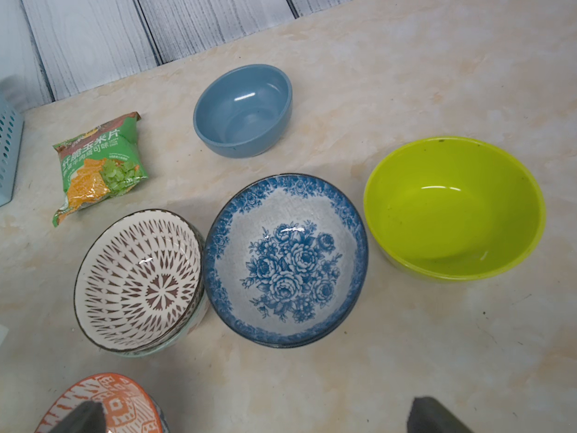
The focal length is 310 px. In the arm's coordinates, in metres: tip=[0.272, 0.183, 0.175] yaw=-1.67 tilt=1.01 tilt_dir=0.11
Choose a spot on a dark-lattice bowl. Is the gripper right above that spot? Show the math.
Dark-lattice bowl: at (143, 278)
Going straight down, the gripper lands at: (321, 407)
Offset right in the picture: about -0.148 m
Offset up in the picture: about 0.096 m
Picture right, in the arm's axes = (cos(yaw), sin(yaw)) = (cos(-1.67), sin(-1.67)) = (-0.099, -0.995)
Picture up, in the arm's axes = (-sin(yaw), cos(yaw)) = (0.995, -0.099)
Move = offset right * picture right + offset up * picture up = -0.148 * (-0.099, -0.995) + 0.096 * (0.995, -0.099) = (0.110, 0.138) m
New position = tip + move = (0.272, 0.183) + (0.110, 0.138) = (0.382, 0.321) m
Length of the move = sqrt(0.110^2 + 0.138^2) = 0.176 m
Lined up (within 0.02 m)? 0.176 >= 0.02, so no
